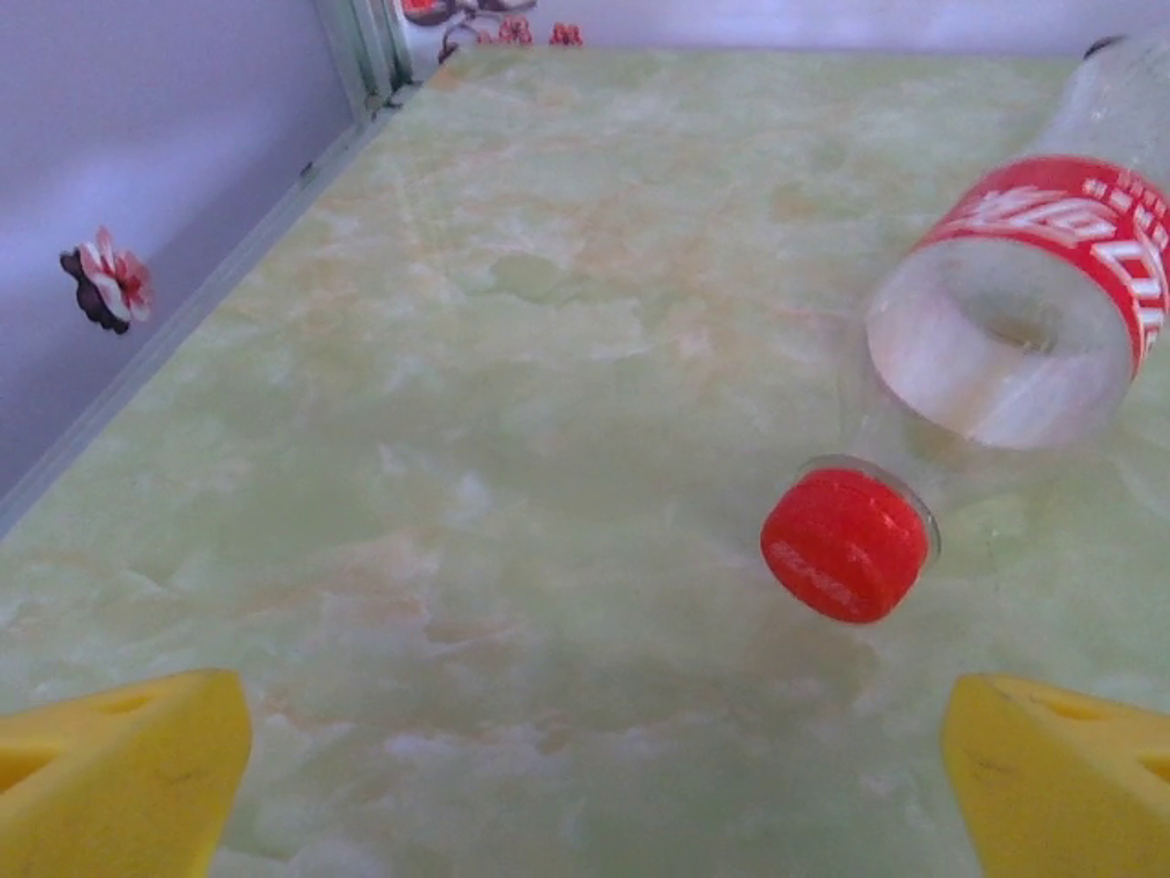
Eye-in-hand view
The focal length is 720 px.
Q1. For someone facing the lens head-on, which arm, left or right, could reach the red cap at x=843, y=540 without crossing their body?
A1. left

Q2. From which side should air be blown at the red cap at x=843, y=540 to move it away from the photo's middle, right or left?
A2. left

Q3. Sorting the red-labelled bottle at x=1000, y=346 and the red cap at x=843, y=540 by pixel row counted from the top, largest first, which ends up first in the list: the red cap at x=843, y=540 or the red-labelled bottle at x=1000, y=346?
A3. the red cap

